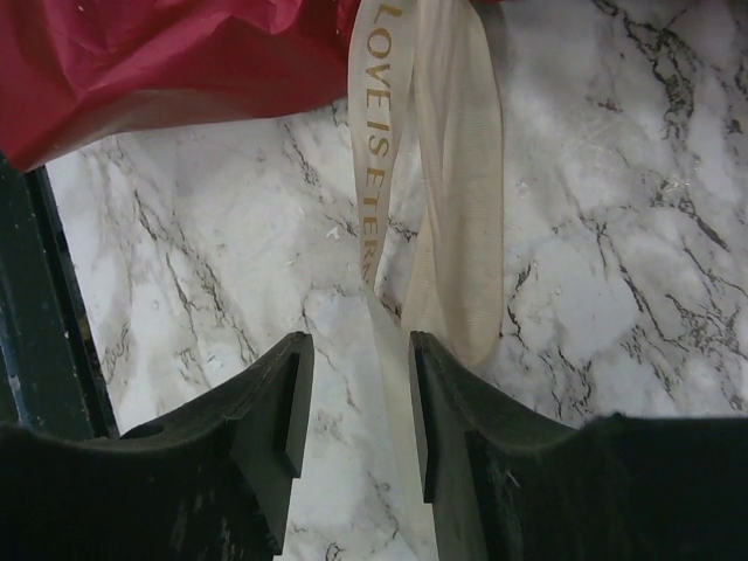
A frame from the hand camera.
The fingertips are 4.2 cm off the tabletop.
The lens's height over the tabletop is 17.5 cm.
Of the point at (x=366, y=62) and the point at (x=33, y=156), the point at (x=33, y=156) is higher.
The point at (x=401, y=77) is 2.0 cm above the tabletop.
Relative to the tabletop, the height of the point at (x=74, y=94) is 7.3 cm.
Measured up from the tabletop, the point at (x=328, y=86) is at 1.8 cm.
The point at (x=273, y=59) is 4.1 cm above the tabletop.
